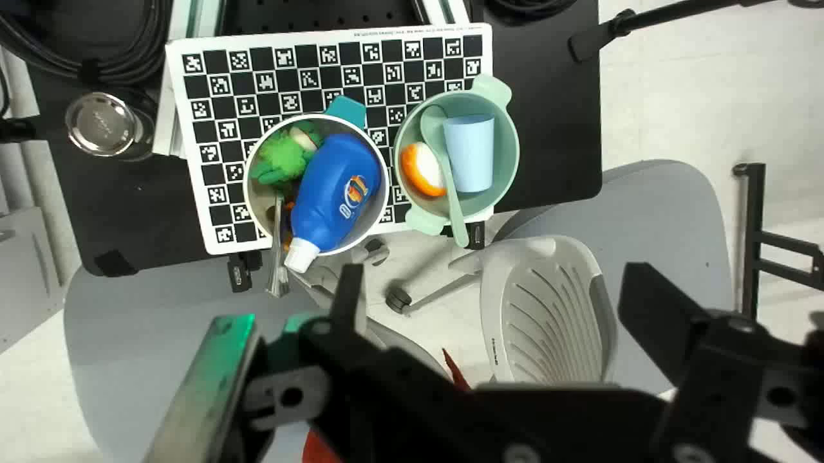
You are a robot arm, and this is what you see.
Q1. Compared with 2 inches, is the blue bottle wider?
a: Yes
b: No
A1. a

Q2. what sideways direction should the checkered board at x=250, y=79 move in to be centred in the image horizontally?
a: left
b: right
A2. b

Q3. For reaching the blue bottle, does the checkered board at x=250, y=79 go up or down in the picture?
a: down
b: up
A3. a

